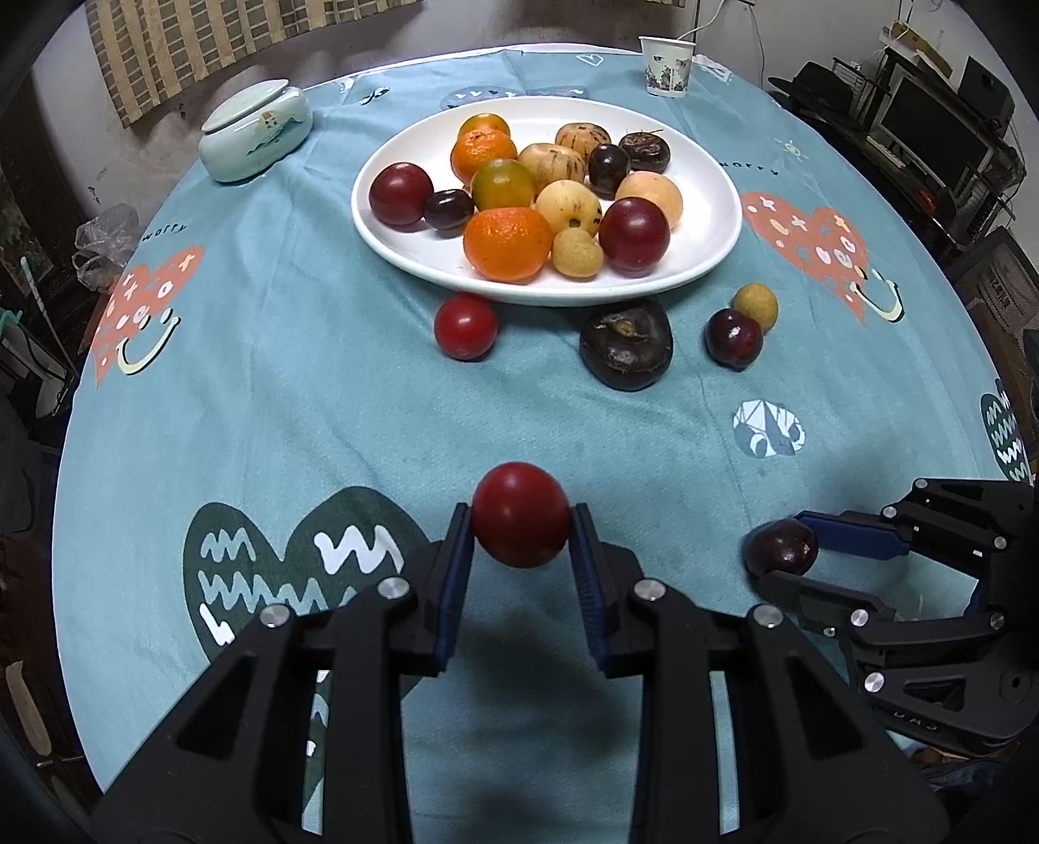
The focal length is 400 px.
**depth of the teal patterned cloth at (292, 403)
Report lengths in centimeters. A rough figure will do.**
18 cm

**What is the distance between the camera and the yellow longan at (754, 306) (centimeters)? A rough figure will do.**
19 cm

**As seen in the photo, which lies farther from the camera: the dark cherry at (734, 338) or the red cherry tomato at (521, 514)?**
The dark cherry

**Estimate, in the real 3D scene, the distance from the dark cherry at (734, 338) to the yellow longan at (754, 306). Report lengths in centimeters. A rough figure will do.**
3 cm

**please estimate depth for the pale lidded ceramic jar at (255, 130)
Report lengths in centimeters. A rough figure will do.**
25 cm

